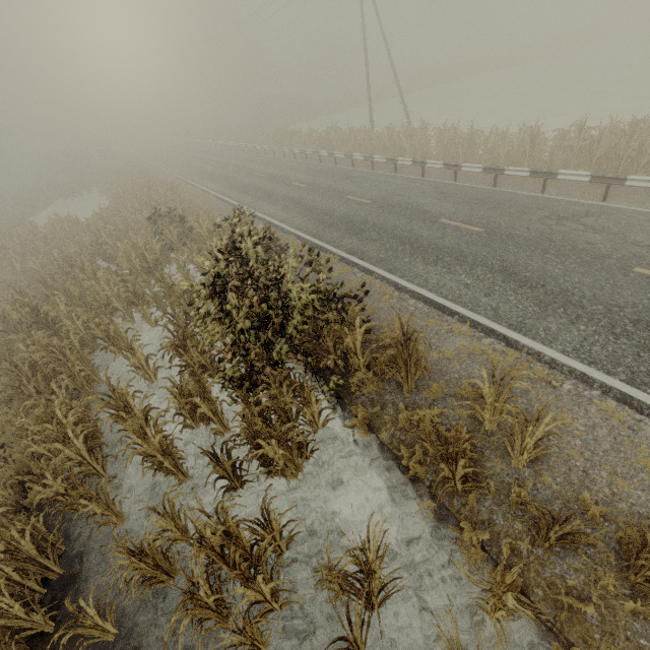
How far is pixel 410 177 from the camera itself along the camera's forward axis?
55.4 feet

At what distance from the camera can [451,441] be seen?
5633mm

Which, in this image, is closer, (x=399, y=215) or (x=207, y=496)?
(x=207, y=496)

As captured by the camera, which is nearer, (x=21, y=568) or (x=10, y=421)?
(x=21, y=568)

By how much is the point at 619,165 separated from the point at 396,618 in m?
15.4

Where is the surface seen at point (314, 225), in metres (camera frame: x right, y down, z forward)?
(-0.47, -4.38, 14.38)

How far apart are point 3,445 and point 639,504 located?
1326 centimetres

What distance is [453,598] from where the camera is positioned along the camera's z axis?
177 inches

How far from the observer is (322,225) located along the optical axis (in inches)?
557

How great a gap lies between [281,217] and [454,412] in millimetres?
13029

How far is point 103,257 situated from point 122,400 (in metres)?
15.1

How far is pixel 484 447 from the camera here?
18.4 ft

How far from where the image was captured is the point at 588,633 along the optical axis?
3.82m

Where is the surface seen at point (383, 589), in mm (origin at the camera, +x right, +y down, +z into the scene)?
(768, 3479, 4273)

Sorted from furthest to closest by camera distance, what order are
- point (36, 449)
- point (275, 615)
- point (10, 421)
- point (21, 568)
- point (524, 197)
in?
1. point (524, 197)
2. point (10, 421)
3. point (36, 449)
4. point (21, 568)
5. point (275, 615)

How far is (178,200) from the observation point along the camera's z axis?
67.5ft

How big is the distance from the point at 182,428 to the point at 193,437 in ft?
1.68

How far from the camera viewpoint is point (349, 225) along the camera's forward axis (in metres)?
13.5

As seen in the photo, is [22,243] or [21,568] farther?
[22,243]

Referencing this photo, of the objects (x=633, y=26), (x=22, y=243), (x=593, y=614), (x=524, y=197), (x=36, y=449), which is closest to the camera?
(x=593, y=614)
